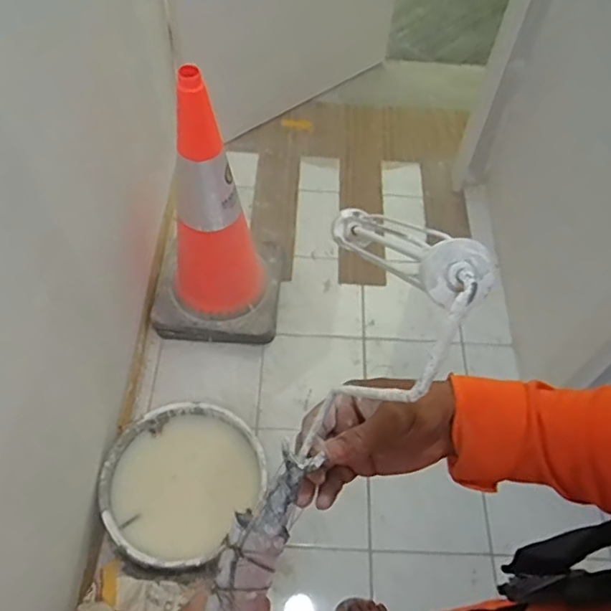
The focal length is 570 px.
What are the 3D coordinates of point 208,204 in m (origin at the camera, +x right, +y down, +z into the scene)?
(-0.242, -0.251, 1.427)

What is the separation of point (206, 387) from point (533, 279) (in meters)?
1.066

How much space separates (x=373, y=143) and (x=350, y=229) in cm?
203.0

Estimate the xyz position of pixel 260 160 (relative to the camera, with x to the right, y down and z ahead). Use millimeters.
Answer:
(-174, -565, 2228)

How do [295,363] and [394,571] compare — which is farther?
[295,363]

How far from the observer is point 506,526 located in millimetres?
1416

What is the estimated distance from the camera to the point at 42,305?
1.056m

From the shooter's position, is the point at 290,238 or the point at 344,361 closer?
the point at 344,361

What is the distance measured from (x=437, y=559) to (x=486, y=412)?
44.02 inches

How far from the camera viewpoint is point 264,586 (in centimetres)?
41.8

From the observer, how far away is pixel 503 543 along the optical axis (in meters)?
1.418

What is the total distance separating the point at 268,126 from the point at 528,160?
1.034 m

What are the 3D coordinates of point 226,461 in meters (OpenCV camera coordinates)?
(-0.198, 0.390, 1.432)

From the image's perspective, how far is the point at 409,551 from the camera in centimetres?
143.2

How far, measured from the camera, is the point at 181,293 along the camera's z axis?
1738mm

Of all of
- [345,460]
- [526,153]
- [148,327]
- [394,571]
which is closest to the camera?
[345,460]

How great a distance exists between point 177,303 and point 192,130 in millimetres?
614

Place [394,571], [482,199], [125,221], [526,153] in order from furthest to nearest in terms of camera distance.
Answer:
1. [482,199]
2. [526,153]
3. [125,221]
4. [394,571]

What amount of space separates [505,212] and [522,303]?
1.599ft

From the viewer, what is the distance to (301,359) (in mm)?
1705

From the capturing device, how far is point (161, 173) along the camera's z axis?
5.926ft

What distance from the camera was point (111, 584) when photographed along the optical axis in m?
1.165
